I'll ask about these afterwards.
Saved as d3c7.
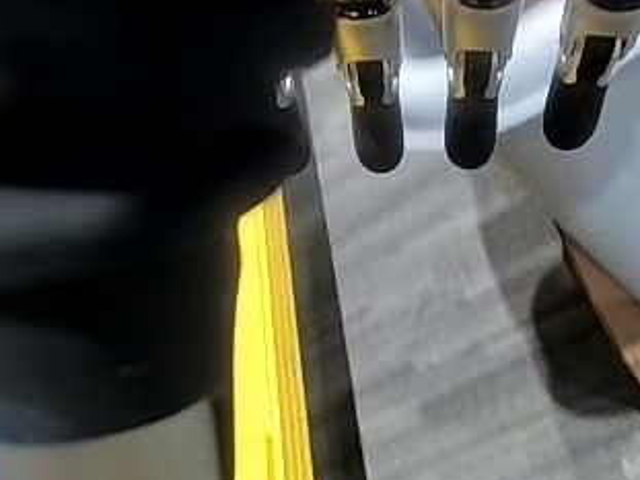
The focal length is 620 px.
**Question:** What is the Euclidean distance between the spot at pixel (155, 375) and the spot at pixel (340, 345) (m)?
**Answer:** 0.789

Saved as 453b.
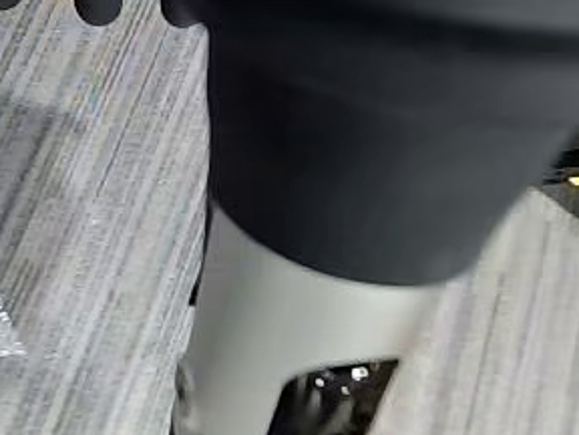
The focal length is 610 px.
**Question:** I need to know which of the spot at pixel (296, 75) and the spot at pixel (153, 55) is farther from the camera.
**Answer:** spot at pixel (153, 55)

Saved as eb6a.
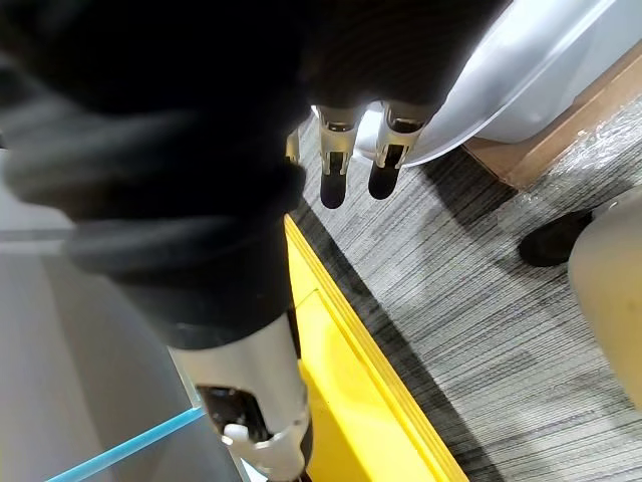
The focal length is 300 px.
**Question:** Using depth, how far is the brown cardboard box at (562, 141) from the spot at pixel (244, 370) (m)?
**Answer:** 0.556

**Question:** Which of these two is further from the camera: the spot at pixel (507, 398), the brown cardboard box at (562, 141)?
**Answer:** spot at pixel (507, 398)

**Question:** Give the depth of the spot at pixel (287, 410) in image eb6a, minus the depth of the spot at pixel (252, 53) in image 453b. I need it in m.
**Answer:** 0.029

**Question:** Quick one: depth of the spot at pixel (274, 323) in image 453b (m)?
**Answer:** 0.090

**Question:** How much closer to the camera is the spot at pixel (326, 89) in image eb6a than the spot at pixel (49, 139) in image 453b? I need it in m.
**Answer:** 0.539

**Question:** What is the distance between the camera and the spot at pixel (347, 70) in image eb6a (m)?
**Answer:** 0.062

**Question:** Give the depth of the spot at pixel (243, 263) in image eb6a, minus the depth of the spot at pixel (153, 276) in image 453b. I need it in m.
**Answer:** -0.596

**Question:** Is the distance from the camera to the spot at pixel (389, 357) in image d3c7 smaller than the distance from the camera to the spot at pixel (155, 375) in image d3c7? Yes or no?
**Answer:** no

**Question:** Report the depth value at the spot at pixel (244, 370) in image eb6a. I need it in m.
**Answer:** 0.079

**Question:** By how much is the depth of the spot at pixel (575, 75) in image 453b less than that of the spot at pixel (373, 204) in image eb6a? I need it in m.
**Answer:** 0.630

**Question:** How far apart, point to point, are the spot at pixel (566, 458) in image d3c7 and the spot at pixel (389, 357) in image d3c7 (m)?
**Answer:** 0.263

